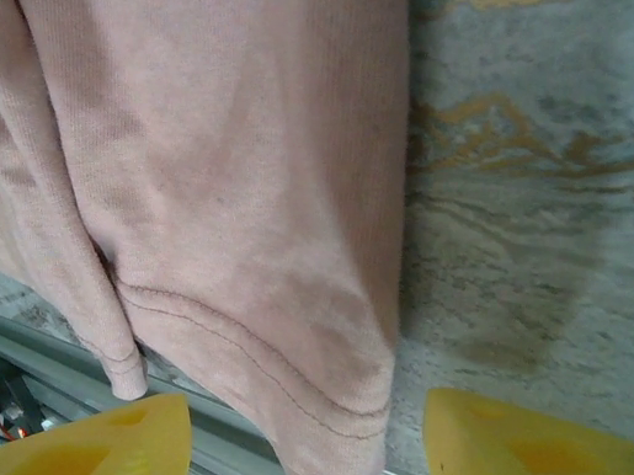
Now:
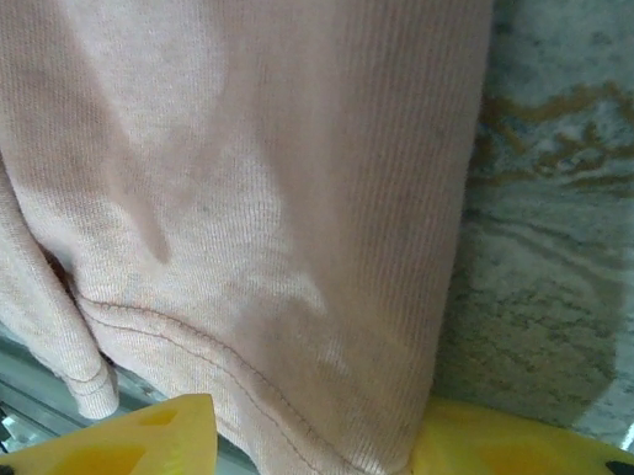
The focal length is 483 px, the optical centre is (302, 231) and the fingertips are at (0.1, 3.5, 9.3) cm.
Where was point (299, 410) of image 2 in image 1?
[296, 367]
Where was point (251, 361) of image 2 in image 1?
[257, 332]
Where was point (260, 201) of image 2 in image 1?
[260, 190]
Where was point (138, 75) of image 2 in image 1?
[171, 96]
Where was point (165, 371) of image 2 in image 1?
[187, 348]
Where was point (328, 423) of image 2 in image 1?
[319, 373]
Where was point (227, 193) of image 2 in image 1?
[236, 186]
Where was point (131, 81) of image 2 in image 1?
[166, 101]
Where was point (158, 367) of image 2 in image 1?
[181, 345]
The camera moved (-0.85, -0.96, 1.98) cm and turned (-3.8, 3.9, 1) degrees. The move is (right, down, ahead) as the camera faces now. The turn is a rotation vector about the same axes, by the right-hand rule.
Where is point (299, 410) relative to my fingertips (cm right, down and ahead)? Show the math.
Same point in image 1: (296, 367)
Lens distortion: small
Without the rotation = (296, 367) rotated by (3.8, -3.9, -1) degrees = (265, 334)
Disparity in y = 334 - 410 = -76 px
Pixels from centre = 334 - 231 = 103 px
Depth = (focal length * move down - pixels from centre * move ahead) / disparity = (483 * (-0.96) - 103 * 1.98) / (-76) = (-463.68 - 203.94) / (-76) = -667.62 / (-76) = 8.8 cm
Right of the camera = (x - centre x) * depth / focal length = (299 - 302) * 8.8 / 483 = -0.1 cm
Down from the camera = (y - centre y) * depth / focal length = (410 - 231) * 8.8 / 483 = 3.3 cm
Offset = (right, down, depth) - fingertips = (-0.1, 3.3, 8.8) - (0.1, 3.5, 9.3) = (-0.2, -0.2, -0.5) cm
If I closed now, would that point be between the fingertips? yes
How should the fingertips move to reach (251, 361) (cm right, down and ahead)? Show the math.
Same point in image 1: (257, 332)
Lens distortion: small
Without the rotation = (257, 332) rotated by (3.8, -3.9, -1) degrees = (226, 301)
Disparity in y = 301 - 361 = -60 px
Pixels from centre = 301 - 231 = 70 px
Depth = (focal length * move down - pixels from centre * move ahead) / disparity = (483 * (-0.96) - 70 * 1.98) / (-60) = (-463.68 - 138.6) / (-60) = -602.28 / (-60) = 10.0 cm
Right of the camera = (x - centre x) * depth / focal length = (251 - 302) * 10.0 / 483 = -1.1 cm
Down from the camera = (y - centre y) * depth / focal length = (361 - 231) * 10.0 / 483 = 2.7 cm
Offset = (right, down, depth) - fingertips = (-1.1, 2.7, 10.0) - (0.1, 3.5, 9.3) = (-1.2, -0.8, 0.7) cm
If I closed now, would that point be between the fingertips? maybe
